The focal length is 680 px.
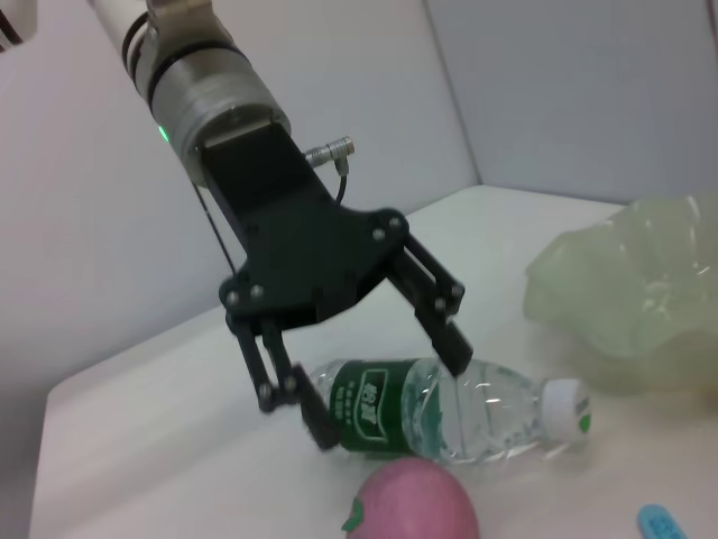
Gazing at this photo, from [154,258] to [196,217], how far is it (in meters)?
0.07

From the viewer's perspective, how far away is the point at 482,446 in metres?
0.39

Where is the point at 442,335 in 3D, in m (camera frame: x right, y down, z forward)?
(0.035, 0.030, 0.316)

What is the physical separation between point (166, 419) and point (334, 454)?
209 millimetres

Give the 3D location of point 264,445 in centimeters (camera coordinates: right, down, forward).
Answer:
(-7.5, 12.8, 50.2)

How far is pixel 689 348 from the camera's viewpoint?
34.9 cm

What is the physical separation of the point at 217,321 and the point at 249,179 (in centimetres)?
48.7

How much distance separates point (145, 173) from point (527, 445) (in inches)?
23.25

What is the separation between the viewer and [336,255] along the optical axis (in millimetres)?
301

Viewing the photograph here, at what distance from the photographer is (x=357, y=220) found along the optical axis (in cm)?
31.0

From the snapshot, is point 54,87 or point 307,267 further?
point 54,87

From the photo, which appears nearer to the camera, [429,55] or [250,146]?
[250,146]

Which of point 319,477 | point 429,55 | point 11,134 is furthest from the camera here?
point 429,55

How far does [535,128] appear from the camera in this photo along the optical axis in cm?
75.4

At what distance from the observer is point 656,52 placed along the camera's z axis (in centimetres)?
56.1

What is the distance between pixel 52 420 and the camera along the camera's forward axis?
2.255 ft

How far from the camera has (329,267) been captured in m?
0.30

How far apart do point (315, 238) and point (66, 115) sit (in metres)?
0.57

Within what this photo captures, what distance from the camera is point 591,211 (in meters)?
0.70

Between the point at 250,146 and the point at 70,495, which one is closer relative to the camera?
the point at 250,146

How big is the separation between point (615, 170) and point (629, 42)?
5.17 inches

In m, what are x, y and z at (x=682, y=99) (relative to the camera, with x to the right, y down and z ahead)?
(0.258, -0.140, 0.559)

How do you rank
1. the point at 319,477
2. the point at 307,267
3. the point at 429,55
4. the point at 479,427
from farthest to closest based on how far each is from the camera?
1. the point at 429,55
2. the point at 319,477
3. the point at 479,427
4. the point at 307,267
